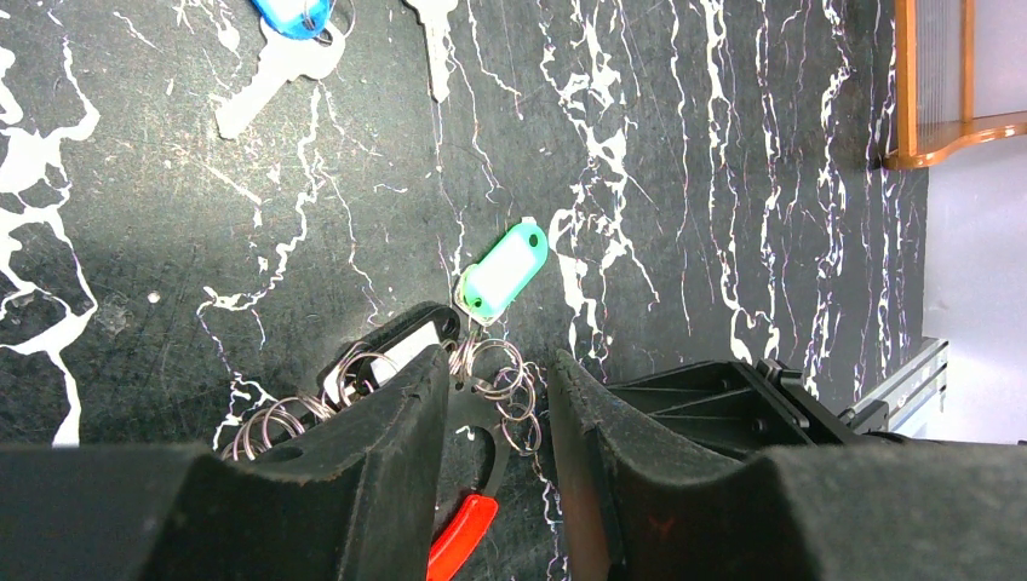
1. After rotating the image 180 degrees, would the red grip be shown lower than the green-tagged key near (493,279)?
no
2. Cropping slivers off the image's lower edge, which object is lost sooner, the red grip or the green-tagged key near (493,279)?
the red grip
